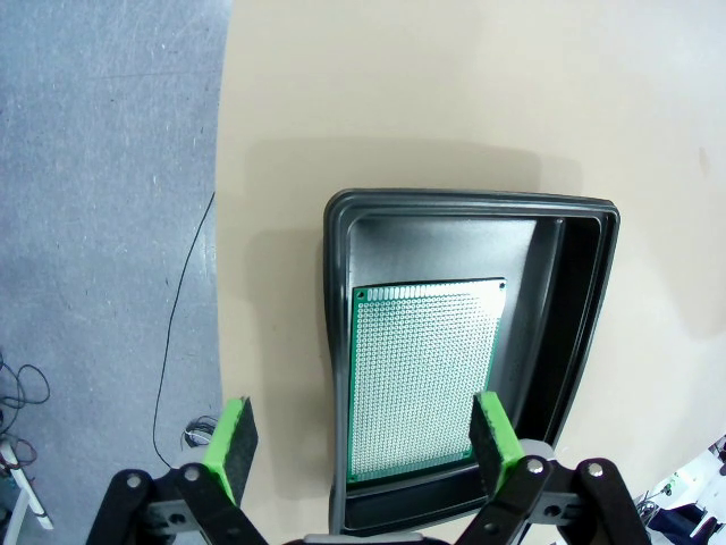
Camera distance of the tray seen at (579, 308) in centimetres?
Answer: Roughly 18.7 cm from the viewpoint.
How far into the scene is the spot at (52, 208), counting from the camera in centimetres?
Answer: About 83.6 cm from the camera.
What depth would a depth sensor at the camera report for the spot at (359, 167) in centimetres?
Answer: Approximately 16.0 cm.
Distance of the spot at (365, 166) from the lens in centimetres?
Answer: Close to 16.1 cm.
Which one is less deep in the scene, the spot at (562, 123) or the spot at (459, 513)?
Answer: The nearer one is the spot at (562, 123).
